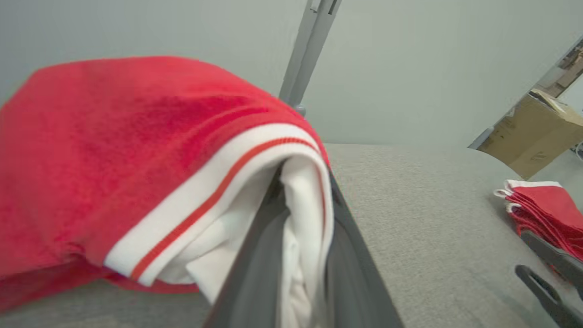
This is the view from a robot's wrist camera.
nearest pick (pixel (203, 19), pixel (225, 51)): pixel (203, 19)
depth of pixel (354, 181): 285 millimeters
farthest of pixel (237, 31) and pixel (64, 16): pixel (237, 31)
pixel (349, 171) range from camera: 296 millimeters
estimated depth of pixel (34, 2): 253 millimeters
est. distance pixel (237, 31) to pixel (64, 16): 230 millimeters
direct distance pixel (225, 51)–pixel (203, 19): 65 millimeters
